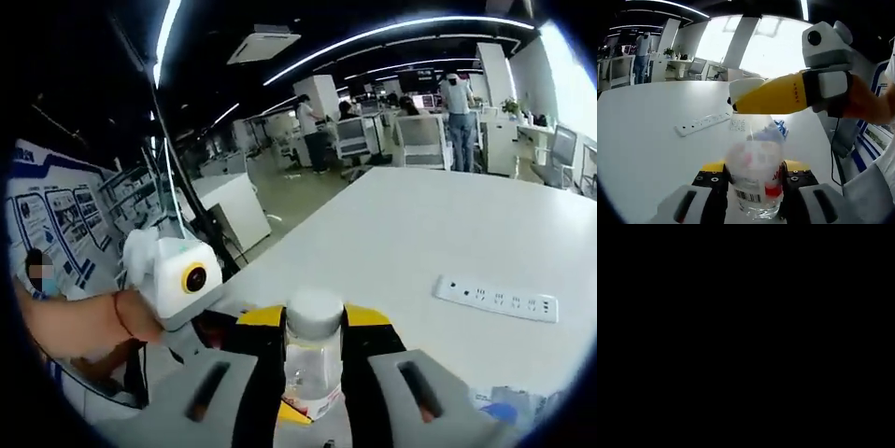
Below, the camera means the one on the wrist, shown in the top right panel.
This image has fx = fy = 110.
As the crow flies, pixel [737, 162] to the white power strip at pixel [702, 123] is 0.33 m.
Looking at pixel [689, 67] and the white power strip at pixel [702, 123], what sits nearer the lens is the white power strip at pixel [702, 123].
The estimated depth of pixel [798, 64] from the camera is 2.07 m.
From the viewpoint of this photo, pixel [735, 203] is 0.16 m away.
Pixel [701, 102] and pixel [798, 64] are 2.31 m apart.
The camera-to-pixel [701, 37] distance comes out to 3.40 m.
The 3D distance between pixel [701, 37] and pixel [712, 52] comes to 1.21 m.
